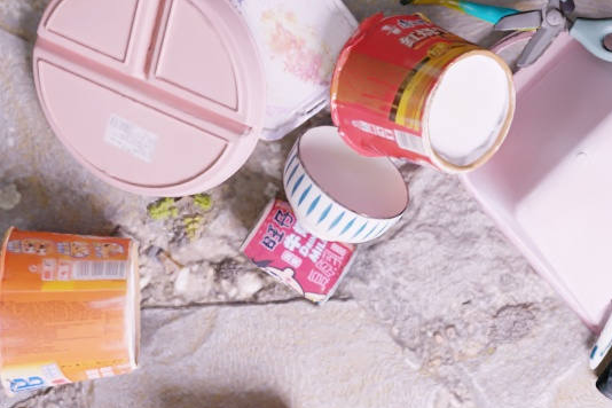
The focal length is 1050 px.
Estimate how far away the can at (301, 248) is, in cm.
97.7
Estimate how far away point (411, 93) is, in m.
0.856
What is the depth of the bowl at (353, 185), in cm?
95.4
